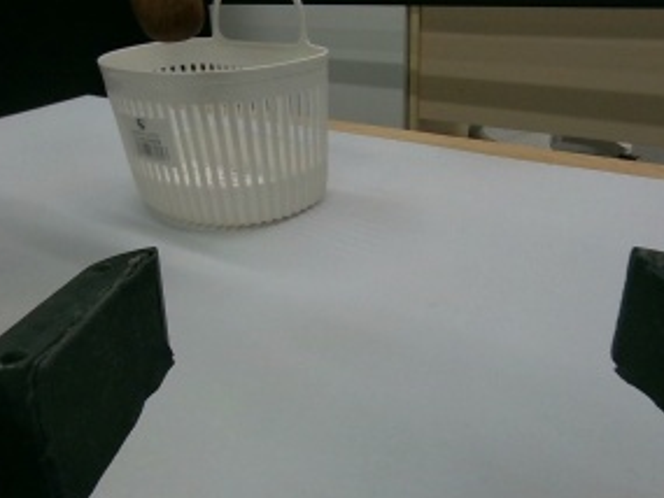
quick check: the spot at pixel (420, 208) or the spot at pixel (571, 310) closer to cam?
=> spot at pixel (571, 310)
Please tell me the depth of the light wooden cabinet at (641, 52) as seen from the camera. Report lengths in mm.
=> 1175
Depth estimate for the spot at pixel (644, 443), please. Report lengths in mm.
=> 177
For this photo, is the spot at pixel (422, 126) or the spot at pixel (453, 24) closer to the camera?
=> spot at pixel (453, 24)
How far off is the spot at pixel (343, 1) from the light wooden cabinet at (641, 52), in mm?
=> 724
